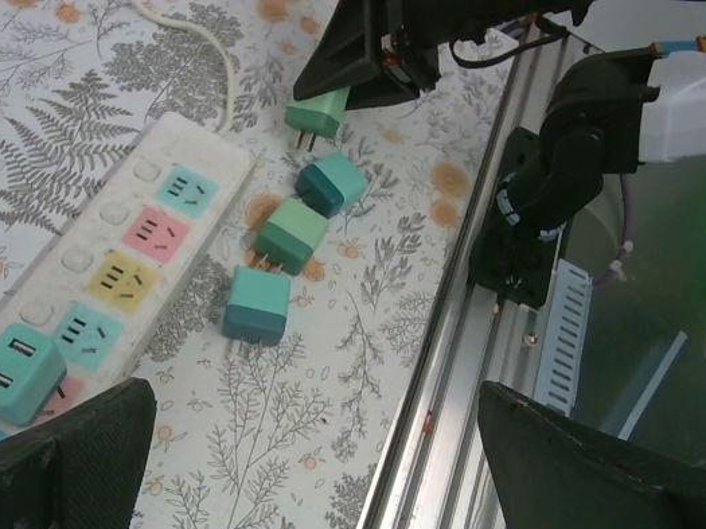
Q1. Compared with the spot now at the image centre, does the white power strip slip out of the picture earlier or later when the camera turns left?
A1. later

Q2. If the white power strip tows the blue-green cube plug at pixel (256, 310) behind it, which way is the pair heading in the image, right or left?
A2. left

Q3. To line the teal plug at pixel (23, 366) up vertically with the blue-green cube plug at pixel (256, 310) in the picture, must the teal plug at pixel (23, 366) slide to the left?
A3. no

